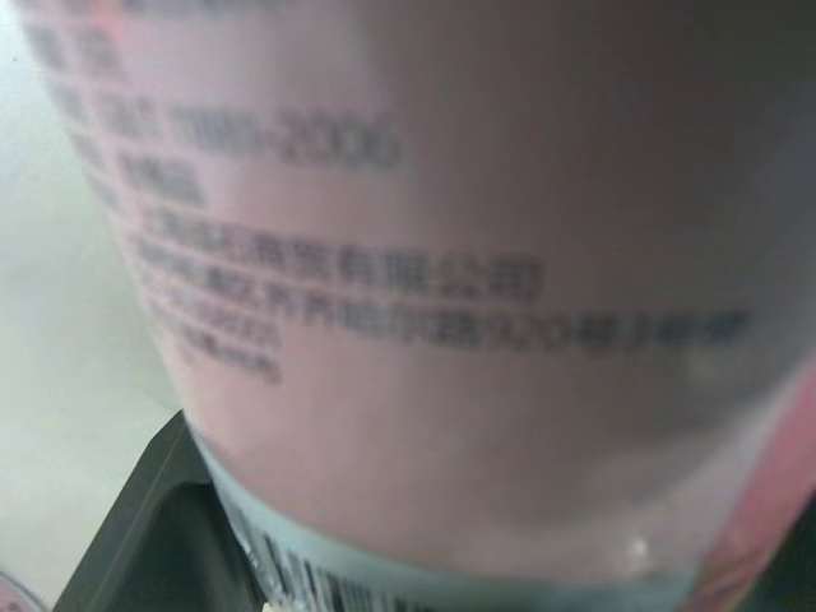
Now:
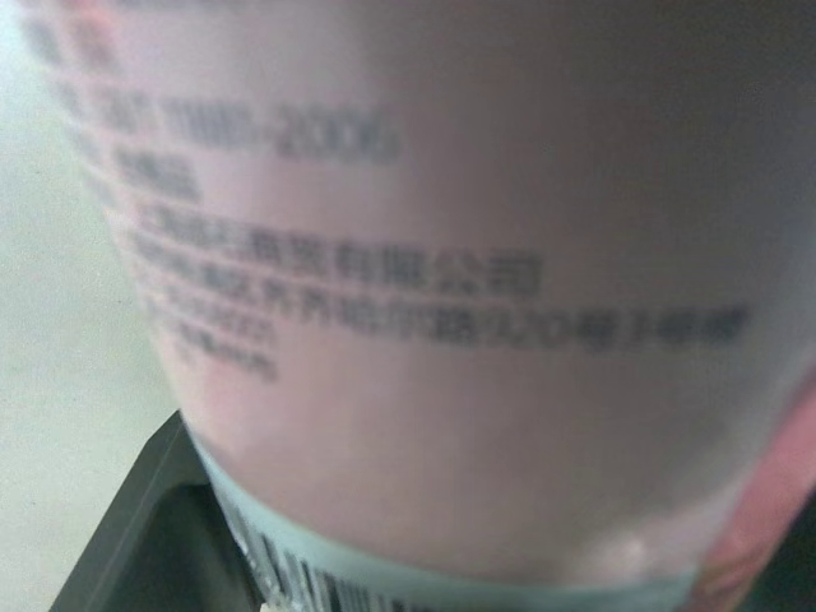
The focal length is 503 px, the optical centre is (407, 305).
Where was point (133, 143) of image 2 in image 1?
moved
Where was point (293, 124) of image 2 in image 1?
moved
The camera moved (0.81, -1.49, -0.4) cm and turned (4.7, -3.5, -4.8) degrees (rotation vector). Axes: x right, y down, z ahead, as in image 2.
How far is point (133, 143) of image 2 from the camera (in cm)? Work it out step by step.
Same point in image 1: it moved, so can't triangulate
Depth ≈ 5.4 cm
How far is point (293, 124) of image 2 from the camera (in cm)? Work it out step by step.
Same point in image 1: it moved, so can't triangulate
Depth ≈ 4.6 cm
